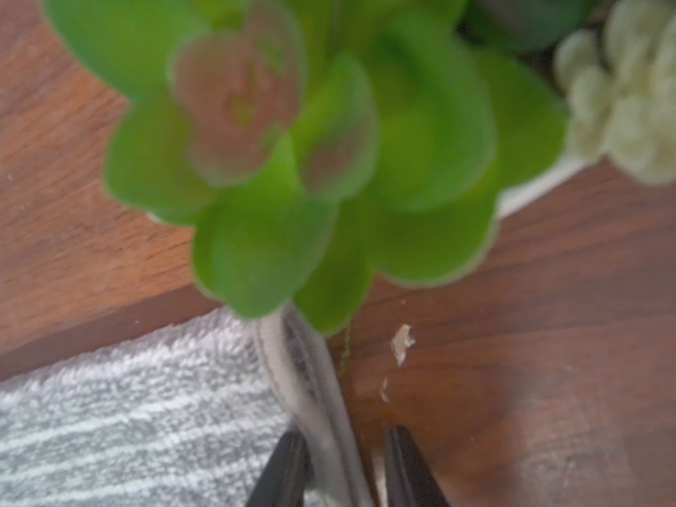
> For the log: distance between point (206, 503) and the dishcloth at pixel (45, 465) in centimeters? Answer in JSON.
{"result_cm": 6.8}
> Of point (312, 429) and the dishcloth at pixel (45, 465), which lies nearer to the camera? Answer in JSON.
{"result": "point (312, 429)"}
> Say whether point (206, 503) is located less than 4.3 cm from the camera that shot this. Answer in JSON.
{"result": false}
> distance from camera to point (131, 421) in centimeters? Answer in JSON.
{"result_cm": 10.9}
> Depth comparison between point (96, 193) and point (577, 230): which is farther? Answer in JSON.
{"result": "point (96, 193)"}
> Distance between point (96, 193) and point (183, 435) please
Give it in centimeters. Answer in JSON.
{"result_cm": 8.2}
